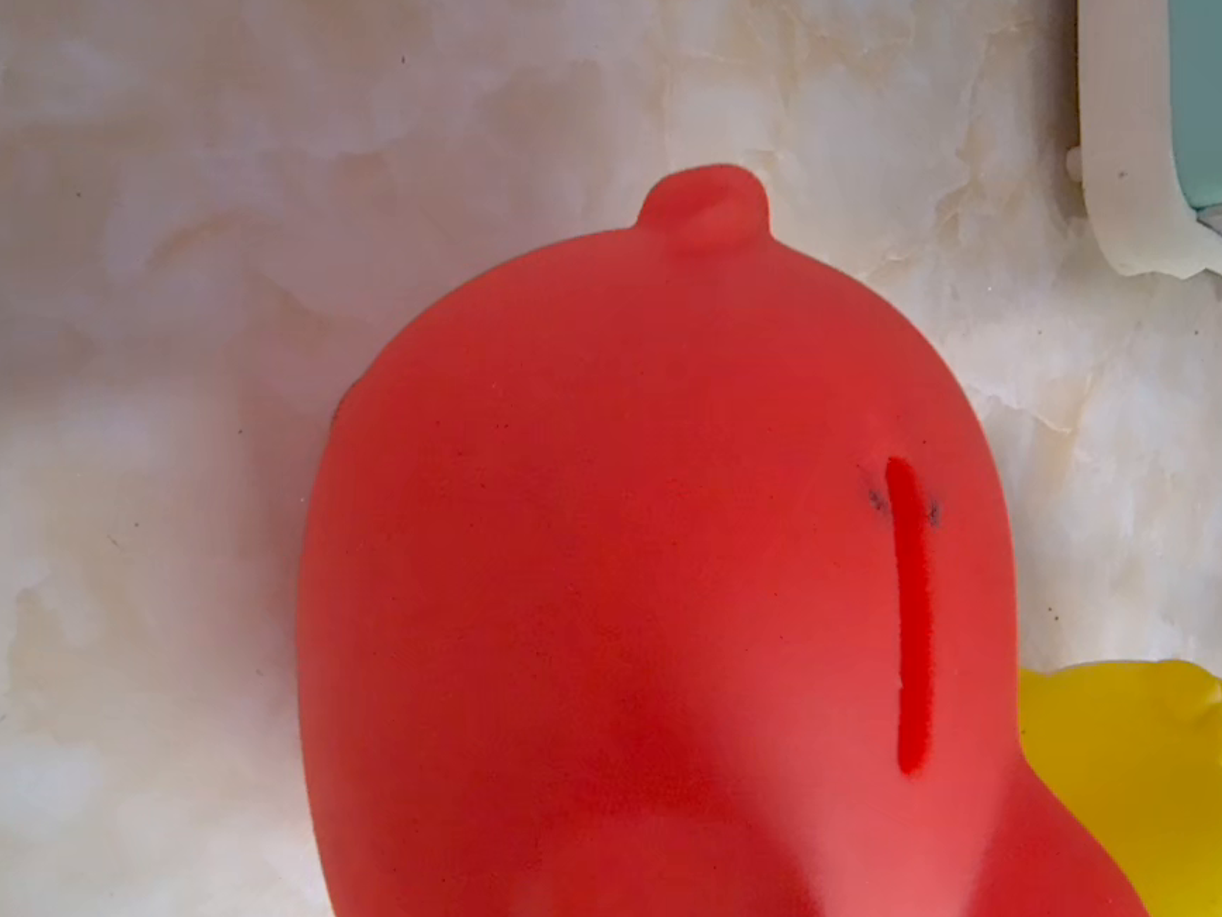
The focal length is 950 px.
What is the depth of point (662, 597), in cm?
9.2
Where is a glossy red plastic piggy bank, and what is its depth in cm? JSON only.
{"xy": [652, 606], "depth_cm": 9.2}
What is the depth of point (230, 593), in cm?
15.9
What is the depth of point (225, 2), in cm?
15.8
